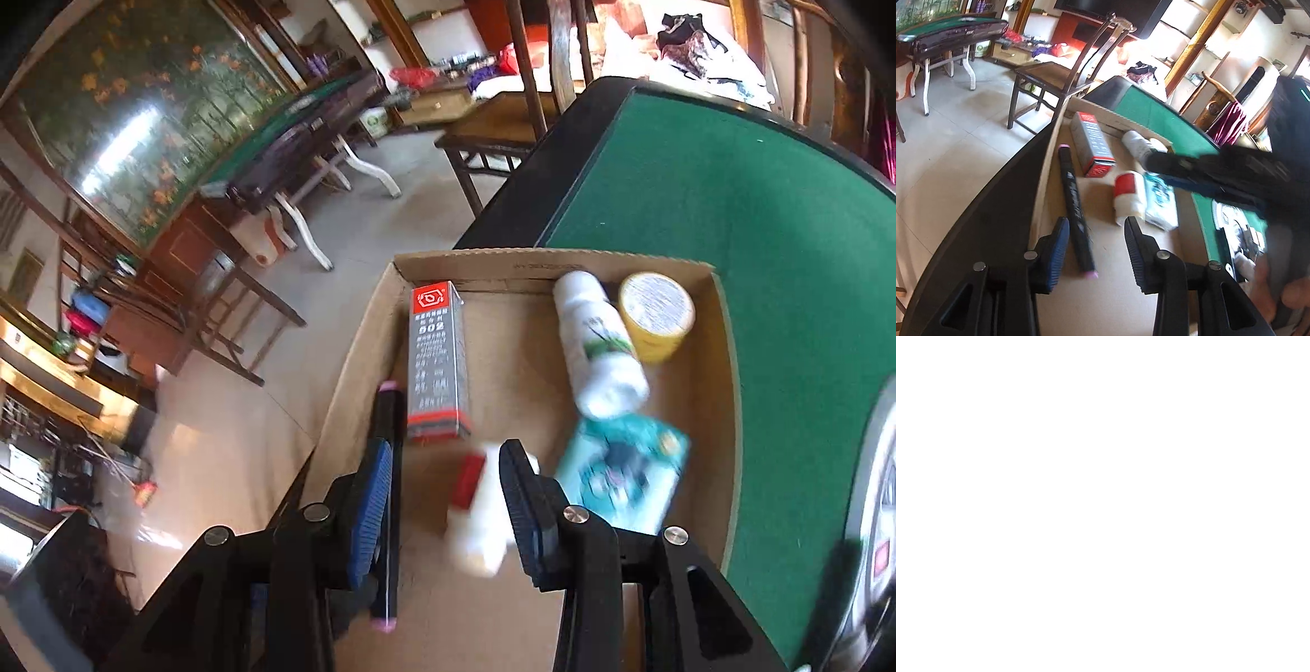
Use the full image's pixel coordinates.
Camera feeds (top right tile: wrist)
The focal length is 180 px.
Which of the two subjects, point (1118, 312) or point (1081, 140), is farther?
point (1081, 140)

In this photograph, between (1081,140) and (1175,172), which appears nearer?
(1175,172)

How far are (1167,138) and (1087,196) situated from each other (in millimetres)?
310

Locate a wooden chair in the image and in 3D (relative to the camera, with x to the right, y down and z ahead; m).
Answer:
[1051, 79], at (-0.304, -0.539, 0.945)

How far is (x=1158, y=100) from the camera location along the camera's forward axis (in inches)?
23.19

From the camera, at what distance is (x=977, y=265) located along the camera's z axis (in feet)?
0.195

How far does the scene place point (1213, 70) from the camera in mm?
1488

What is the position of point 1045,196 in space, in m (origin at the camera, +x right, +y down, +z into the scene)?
(-0.057, 0.028, 0.166)

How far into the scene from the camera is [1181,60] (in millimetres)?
1627

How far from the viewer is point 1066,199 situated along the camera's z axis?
0.166m

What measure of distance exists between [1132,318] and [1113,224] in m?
0.104

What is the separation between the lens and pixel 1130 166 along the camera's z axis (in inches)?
10.19

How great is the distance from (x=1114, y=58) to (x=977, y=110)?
1554mm

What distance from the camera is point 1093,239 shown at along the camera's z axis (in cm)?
16.1

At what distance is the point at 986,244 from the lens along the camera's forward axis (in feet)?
0.390

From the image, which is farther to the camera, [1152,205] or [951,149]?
[951,149]

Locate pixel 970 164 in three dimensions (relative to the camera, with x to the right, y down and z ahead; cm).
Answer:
(-81.9, -3.0, 87.4)

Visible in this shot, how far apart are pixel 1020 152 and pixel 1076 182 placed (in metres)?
0.088
